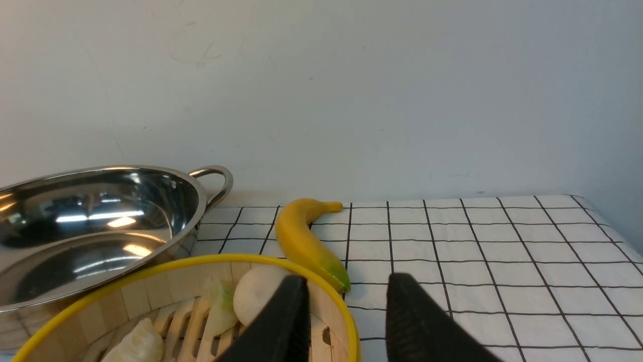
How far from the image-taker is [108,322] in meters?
0.358

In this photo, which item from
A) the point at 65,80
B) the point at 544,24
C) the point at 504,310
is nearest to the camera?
the point at 504,310

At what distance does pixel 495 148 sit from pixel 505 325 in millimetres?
258

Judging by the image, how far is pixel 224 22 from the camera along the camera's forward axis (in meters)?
0.519

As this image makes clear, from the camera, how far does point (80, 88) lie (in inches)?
21.78

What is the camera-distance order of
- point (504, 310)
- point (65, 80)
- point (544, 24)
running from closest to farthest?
point (504, 310)
point (544, 24)
point (65, 80)

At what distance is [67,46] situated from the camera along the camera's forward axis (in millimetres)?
533

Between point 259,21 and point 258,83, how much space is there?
7.0cm

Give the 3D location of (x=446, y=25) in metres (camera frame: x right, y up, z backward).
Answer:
(0.130, 0.184, -0.514)

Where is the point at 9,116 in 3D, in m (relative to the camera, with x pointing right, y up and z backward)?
(-0.401, 0.090, -0.569)

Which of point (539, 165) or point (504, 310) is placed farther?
point (539, 165)

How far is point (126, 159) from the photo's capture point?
591 mm

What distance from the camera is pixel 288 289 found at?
0.104 meters

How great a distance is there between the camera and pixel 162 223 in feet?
1.798

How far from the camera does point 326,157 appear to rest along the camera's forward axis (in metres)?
0.583

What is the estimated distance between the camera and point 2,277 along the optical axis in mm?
485

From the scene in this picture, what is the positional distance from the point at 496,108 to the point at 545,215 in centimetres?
14.0

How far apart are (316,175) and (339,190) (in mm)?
37

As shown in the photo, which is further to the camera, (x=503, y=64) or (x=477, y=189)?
(x=477, y=189)

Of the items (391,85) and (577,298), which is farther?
(391,85)

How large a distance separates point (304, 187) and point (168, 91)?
0.204m

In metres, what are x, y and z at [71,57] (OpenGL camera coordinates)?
(-0.305, 0.155, -0.538)

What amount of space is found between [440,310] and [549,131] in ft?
1.750
